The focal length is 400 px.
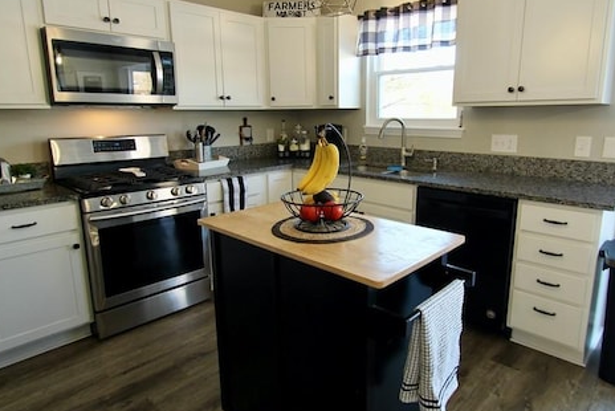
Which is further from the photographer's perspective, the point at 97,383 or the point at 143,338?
the point at 143,338

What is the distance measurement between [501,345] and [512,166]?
1184 millimetres

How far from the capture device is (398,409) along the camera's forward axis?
1.42 meters

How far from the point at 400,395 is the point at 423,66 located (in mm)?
2634

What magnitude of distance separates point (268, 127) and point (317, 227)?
262 cm

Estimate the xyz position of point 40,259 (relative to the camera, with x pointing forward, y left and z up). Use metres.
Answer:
(2.26, 1.46, -0.29)

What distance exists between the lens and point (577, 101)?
214 centimetres

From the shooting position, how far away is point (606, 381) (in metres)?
1.99

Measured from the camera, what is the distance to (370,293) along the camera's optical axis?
1.20 m

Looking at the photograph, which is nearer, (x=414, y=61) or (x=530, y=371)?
(x=530, y=371)

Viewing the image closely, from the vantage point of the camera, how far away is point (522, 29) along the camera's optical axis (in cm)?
223

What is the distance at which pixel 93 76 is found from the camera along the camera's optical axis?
99.6 inches

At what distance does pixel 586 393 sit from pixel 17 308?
2956 mm

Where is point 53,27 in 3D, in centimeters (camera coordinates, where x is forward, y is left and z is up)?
(234, 149, 106)

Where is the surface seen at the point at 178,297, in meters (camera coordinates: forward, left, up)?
(2.82, 0.89, -0.63)

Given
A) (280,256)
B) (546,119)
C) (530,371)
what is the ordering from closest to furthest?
(280,256)
(530,371)
(546,119)

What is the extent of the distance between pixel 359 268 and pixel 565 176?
2.02 m

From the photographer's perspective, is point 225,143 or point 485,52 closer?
point 485,52

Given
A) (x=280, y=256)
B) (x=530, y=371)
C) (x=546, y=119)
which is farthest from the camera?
(x=546, y=119)

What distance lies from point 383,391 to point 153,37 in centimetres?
264

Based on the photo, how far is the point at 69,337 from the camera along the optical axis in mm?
2516

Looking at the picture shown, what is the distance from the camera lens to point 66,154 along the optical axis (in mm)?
2716

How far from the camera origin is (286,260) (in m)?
1.41
